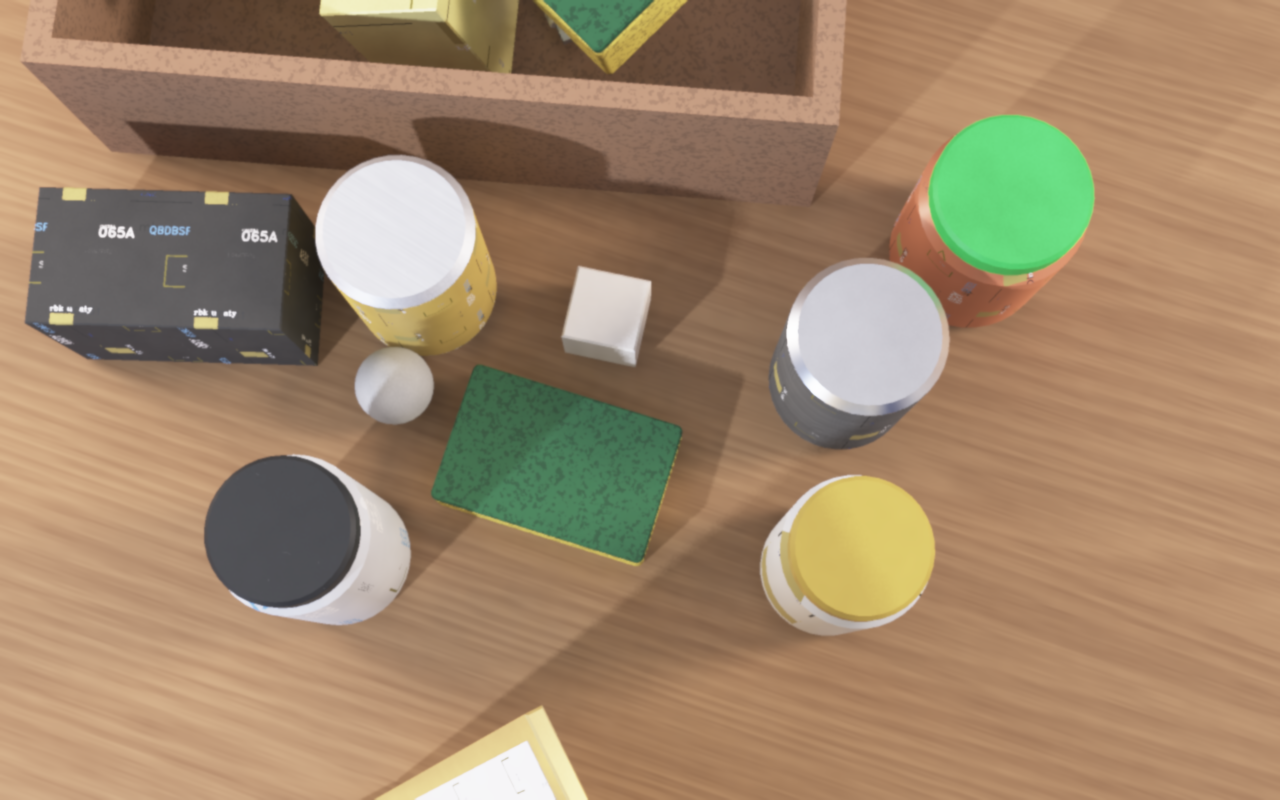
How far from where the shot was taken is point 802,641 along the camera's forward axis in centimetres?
75.4

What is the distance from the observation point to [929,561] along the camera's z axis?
0.63 metres

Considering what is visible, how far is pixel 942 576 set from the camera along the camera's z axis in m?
0.76

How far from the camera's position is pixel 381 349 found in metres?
0.75

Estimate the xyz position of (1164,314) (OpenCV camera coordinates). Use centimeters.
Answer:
(27.9, -4.5, 78.5)

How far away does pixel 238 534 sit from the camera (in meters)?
0.62

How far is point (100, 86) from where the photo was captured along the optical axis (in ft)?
2.32

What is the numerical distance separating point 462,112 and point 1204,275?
1.318ft

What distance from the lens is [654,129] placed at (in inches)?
27.67

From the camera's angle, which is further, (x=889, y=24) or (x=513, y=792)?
(x=889, y=24)

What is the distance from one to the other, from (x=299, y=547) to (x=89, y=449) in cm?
21.0

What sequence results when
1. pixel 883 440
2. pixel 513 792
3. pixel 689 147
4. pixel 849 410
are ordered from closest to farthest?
pixel 513 792, pixel 849 410, pixel 689 147, pixel 883 440

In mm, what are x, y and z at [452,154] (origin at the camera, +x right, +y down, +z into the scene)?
(-97, -127, 761)

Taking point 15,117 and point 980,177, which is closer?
point 980,177

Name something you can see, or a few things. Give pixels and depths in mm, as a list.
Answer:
- jar (305, 541): 624 mm
- block (606, 316): 746 mm

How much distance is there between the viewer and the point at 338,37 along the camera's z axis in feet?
2.66

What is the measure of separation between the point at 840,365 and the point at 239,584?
0.916 feet

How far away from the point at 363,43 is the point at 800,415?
28.7cm
